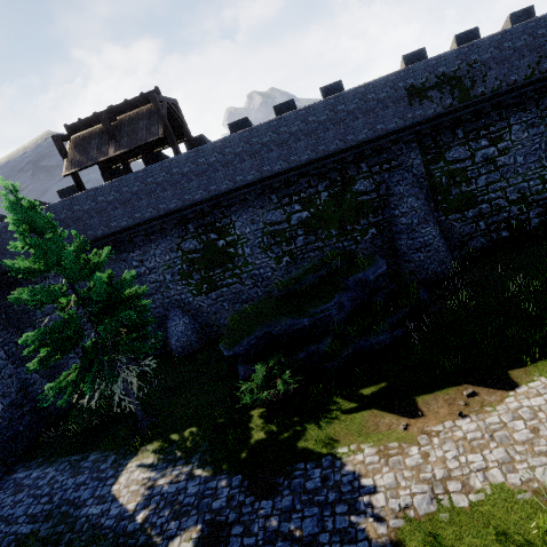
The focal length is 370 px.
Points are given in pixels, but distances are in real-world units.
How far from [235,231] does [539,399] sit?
1528 cm

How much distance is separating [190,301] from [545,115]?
2124 centimetres

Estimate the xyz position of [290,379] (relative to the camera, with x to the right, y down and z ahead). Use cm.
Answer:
(65, 371, 1363)

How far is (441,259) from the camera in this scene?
17872 mm

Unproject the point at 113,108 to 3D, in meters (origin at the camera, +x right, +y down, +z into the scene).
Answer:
(-8.89, -9.37, 20.43)

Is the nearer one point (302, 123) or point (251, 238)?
point (302, 123)

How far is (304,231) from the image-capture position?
65.3 ft

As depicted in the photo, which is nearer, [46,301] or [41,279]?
[46,301]

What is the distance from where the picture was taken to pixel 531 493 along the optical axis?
315 inches

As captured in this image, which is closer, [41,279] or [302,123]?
[302,123]

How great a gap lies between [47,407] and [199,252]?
11.0 m

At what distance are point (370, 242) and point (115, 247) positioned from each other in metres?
14.4

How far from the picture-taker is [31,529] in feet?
45.4

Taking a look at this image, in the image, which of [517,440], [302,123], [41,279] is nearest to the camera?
[517,440]

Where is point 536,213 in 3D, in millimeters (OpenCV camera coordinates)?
(13771, -3193, 17922)

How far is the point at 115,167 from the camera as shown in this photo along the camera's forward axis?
23.8 metres

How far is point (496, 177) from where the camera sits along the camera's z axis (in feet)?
57.6

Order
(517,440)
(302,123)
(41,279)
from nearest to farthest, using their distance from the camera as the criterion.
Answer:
(517,440), (302,123), (41,279)

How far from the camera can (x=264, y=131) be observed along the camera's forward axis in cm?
1776

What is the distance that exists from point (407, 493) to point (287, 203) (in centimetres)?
1398

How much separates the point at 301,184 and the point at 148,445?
13.4 m

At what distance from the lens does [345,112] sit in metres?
16.9

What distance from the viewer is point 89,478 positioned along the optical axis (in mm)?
14775
